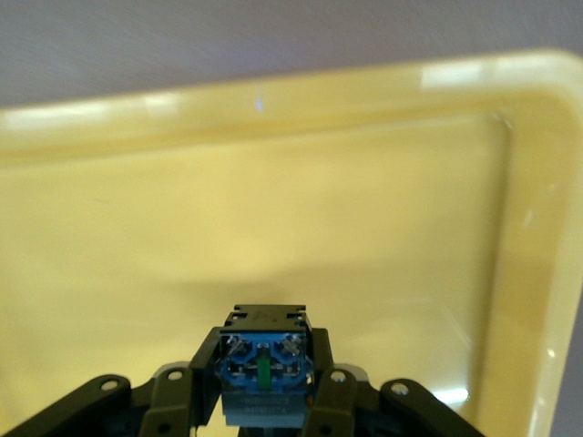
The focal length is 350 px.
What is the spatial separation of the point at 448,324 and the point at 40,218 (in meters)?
0.23

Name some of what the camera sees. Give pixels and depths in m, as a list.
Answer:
- tray [273, 209]: 0.176 m

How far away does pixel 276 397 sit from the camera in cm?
13.1

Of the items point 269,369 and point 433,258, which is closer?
point 269,369

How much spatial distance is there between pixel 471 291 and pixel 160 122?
0.600ft

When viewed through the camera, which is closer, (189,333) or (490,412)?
(189,333)

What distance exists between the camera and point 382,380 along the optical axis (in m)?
0.22

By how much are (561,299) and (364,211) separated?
11.2cm

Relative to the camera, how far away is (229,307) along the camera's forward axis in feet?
0.64

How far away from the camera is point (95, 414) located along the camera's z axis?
0.10 metres

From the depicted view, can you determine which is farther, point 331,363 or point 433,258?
point 433,258

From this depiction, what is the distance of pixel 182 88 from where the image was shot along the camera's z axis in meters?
0.15

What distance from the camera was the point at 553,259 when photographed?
6.76 inches

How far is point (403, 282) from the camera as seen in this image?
7.65 inches

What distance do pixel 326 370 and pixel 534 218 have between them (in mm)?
130

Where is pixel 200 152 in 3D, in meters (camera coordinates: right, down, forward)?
(-0.043, -0.031, 0.164)

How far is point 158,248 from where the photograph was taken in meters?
0.18

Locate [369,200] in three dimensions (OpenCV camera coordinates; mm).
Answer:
(38, -10, 177)
